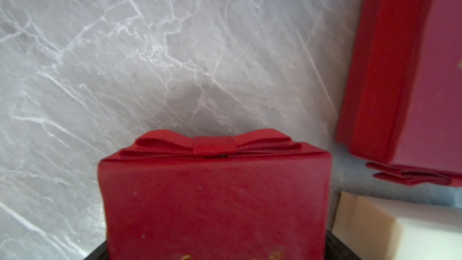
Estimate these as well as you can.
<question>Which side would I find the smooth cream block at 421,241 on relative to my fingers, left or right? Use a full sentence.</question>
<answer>For alignment with the smooth cream block at 421,241, the direction of travel is right.</answer>
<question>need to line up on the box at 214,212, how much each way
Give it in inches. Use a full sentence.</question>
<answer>In its own frame, the gripper should go toward the box at 214,212 by 0.1 inches left and 1.3 inches up.</answer>
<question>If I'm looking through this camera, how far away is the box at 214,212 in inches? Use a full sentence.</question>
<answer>In this image, the depth of the box at 214,212 is roughly 2.6 inches.</answer>
